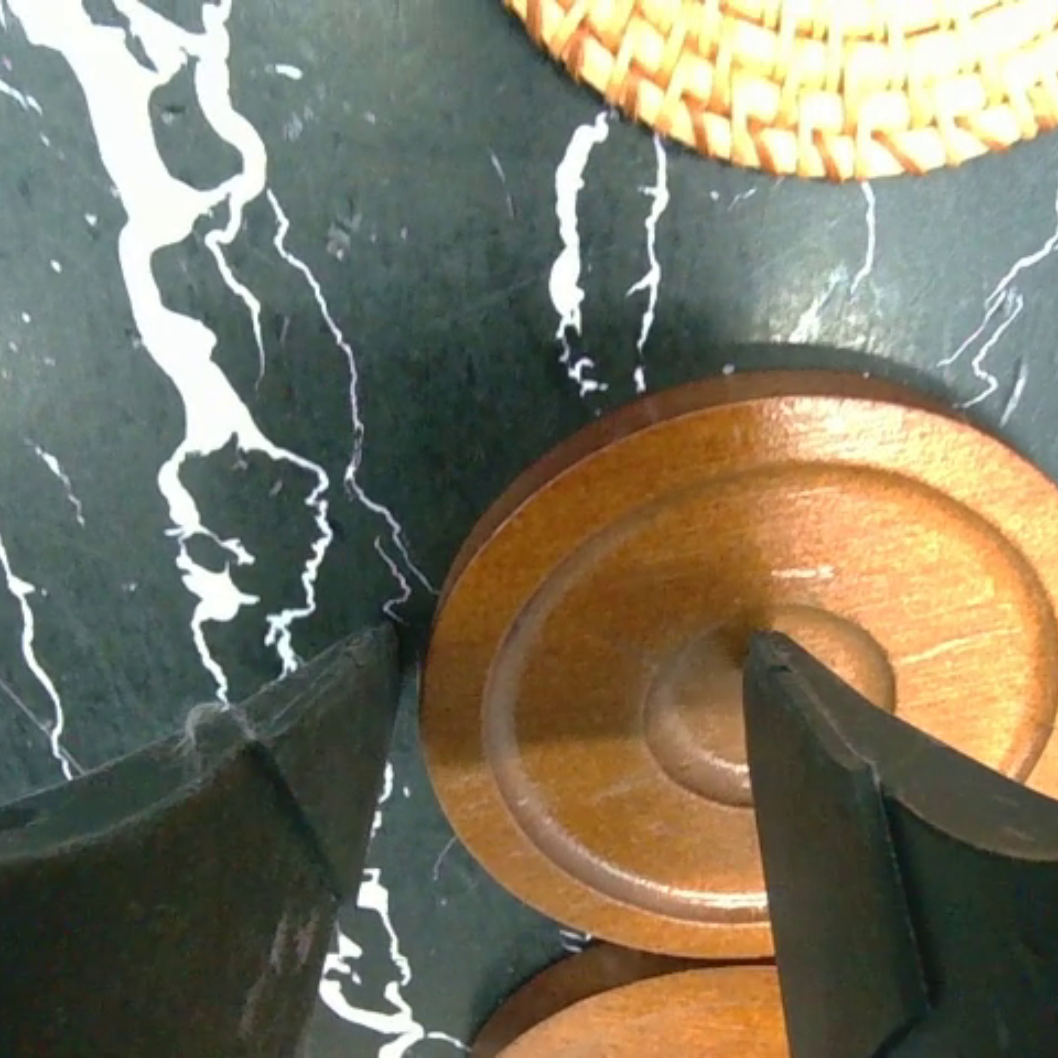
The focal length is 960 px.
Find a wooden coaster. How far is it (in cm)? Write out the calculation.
Pixel: (770, 501)
Edge pixels: (448, 811), (1057, 487)
Apparent span = √((1057 − 448)² + (811 − 487)²) = 690 px
Physical span ≈ 10.5 cm
Depth = focal length × physical span ÷ apparent span = 960 × 10.5 ÷ 690 = 14.6 cm
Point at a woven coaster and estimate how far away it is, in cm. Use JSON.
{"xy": [840, 89], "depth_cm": 11.0}
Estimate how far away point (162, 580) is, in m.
0.144
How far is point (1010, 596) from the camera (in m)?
0.144
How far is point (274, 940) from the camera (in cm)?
9.4
